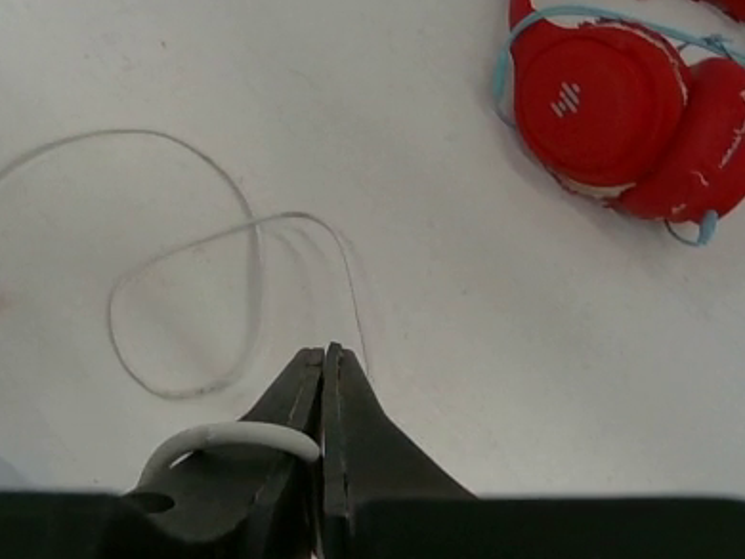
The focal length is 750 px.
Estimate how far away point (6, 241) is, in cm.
38.3
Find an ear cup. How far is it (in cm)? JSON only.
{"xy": [598, 90], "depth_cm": 35.2}
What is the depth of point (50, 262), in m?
0.382
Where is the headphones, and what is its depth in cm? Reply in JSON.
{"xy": [646, 132], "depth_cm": 34.7}
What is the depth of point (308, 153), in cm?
40.7
